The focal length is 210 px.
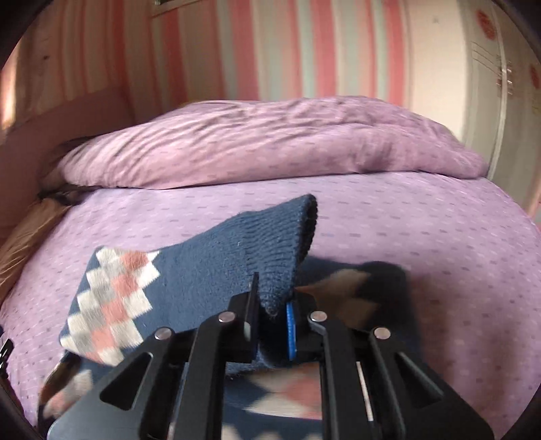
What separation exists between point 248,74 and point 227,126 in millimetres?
891

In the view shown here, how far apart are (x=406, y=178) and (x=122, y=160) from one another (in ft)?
2.87

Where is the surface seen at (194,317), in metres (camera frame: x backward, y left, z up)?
(-0.153, 0.063, -0.079)

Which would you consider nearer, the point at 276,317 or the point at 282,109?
the point at 276,317

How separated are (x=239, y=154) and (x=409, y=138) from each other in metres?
0.52

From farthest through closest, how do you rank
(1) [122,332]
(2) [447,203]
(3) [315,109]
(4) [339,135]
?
(3) [315,109], (4) [339,135], (2) [447,203], (1) [122,332]

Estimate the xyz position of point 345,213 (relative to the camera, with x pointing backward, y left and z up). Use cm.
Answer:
(-39.8, -14.8, 1.9)

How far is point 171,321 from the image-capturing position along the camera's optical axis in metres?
0.16

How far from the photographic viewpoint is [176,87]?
117.1 cm

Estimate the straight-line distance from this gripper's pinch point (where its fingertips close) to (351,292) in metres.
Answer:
0.13

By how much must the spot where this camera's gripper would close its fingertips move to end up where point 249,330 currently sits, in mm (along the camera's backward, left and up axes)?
(59, 9, -4)

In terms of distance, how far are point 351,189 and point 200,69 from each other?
1.35 m

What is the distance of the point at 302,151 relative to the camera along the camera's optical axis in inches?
19.69

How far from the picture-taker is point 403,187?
1.512 feet

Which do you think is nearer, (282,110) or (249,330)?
(249,330)

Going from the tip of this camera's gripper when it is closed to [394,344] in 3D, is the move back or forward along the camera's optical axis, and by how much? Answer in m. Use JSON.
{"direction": "back", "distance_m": 0.075}

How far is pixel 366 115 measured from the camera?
61.9cm

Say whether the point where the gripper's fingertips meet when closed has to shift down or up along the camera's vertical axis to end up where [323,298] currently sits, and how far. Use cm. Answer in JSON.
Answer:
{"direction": "down", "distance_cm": 5.0}

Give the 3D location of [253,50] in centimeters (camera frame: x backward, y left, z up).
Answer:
(-101.4, 11.5, 112.6)

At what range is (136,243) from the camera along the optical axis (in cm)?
37.7

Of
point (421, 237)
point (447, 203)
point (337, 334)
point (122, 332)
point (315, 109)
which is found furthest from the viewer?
point (315, 109)

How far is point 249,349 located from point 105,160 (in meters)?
0.78

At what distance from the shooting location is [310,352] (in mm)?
62

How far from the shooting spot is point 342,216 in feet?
1.28

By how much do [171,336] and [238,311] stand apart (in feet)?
0.10

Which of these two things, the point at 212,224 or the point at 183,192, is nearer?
the point at 212,224

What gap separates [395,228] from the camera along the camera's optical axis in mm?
349
